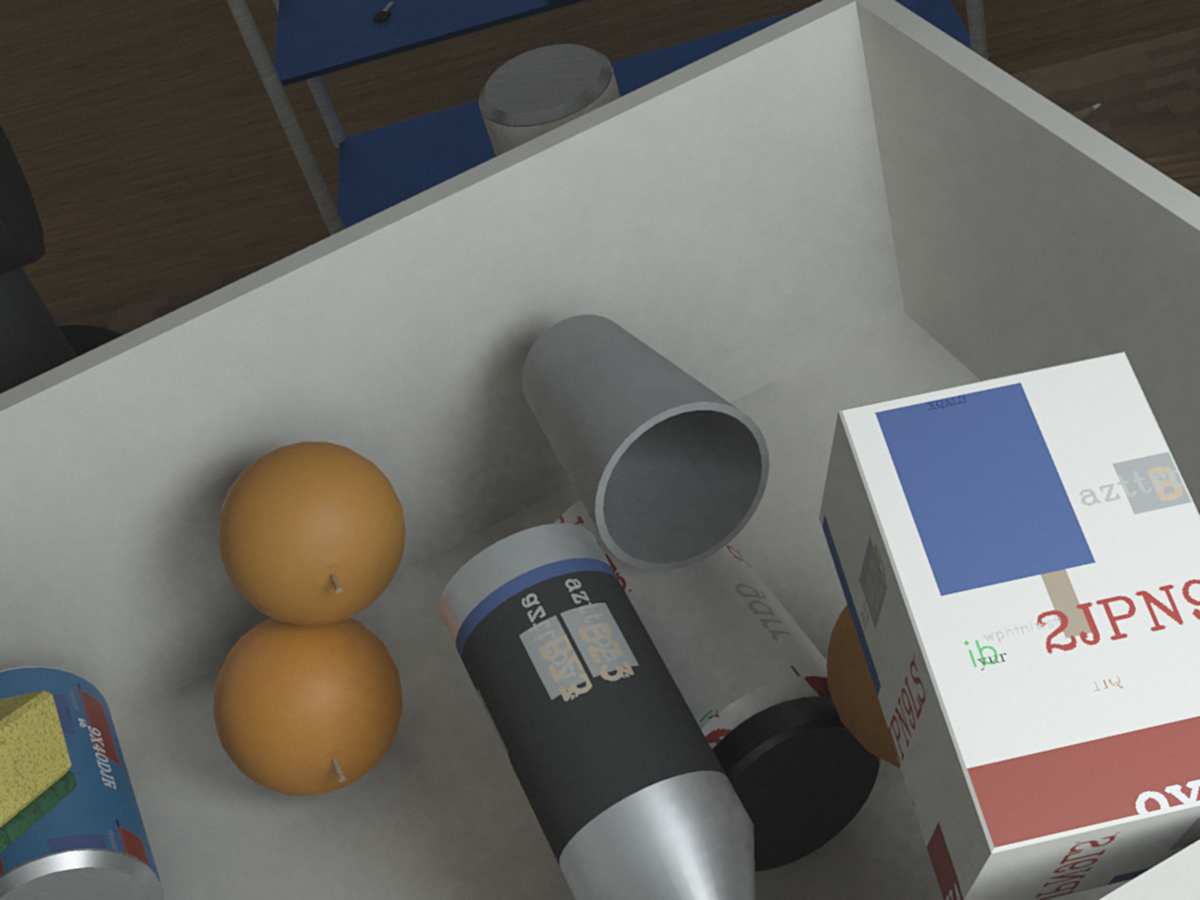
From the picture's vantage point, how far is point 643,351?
2.010ft

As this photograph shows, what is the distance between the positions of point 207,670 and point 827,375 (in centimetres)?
31.0

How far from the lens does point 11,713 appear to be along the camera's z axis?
511 mm

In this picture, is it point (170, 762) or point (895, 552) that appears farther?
point (170, 762)

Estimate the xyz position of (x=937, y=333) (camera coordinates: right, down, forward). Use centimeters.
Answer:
(15.5, -5.4, 75.9)

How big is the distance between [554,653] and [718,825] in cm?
7.5

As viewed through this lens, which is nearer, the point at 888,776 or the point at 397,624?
the point at 888,776

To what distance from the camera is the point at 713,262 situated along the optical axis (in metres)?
0.718

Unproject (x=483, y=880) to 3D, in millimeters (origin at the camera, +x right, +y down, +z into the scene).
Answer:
(-43, 160, 615)

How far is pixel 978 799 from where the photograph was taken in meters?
0.378

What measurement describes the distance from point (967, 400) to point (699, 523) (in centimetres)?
19.2

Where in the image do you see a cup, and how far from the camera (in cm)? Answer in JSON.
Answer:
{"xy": [664, 470], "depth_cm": 63.4}

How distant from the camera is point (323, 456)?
24.02 inches

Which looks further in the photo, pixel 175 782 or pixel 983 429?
pixel 175 782

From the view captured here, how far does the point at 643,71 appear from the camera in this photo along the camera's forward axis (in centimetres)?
236.6

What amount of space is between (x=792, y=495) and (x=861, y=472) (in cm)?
29.5

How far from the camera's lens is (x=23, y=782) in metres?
0.505

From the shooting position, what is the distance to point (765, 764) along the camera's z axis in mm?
543
